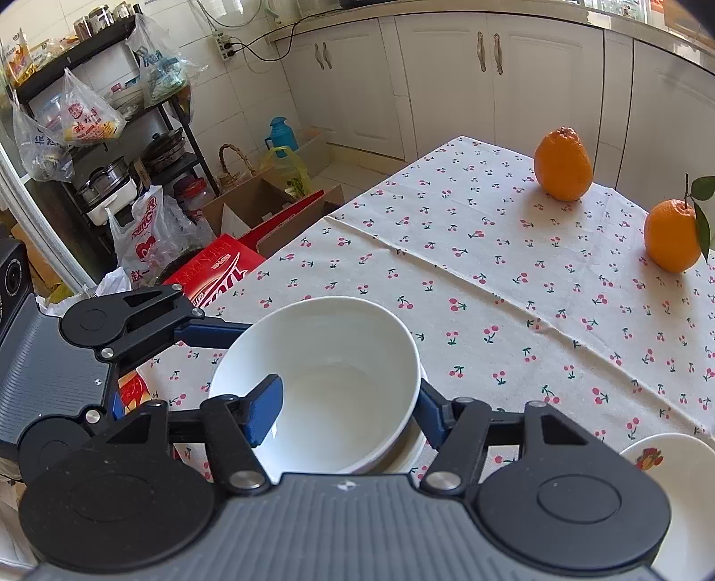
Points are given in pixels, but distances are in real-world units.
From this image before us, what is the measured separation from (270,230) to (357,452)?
2.600 feet

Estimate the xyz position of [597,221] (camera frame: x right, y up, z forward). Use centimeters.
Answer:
(31.1, 10.5, 31.5)

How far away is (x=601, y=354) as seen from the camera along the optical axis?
219 millimetres

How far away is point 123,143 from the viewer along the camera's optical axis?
119.7 centimetres

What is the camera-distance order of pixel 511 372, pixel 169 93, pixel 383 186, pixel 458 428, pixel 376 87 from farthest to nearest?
1. pixel 376 87
2. pixel 169 93
3. pixel 383 186
4. pixel 511 372
5. pixel 458 428

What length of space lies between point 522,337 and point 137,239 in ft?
4.22

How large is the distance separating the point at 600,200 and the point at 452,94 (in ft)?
2.96

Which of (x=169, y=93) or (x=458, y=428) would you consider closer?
(x=458, y=428)

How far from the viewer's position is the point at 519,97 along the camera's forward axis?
2.625 feet

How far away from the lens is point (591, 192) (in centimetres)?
35.3

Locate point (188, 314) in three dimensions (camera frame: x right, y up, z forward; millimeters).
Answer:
(-93, -5, 183)

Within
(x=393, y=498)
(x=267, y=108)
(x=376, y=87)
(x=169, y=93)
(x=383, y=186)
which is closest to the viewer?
(x=393, y=498)

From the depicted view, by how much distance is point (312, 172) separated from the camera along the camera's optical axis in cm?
170.9

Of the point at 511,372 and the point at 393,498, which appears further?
the point at 511,372

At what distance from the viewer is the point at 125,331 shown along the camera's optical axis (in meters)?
0.16

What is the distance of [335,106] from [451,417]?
1.76m

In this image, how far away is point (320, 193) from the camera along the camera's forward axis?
2.902 feet

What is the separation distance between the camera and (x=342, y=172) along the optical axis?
1701mm

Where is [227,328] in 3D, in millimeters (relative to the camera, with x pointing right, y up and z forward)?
(-65, -12, 176)

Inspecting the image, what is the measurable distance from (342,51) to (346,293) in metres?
1.42

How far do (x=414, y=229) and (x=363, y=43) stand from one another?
1225mm

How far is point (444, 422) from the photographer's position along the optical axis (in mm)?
98

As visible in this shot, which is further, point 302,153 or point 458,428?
point 302,153
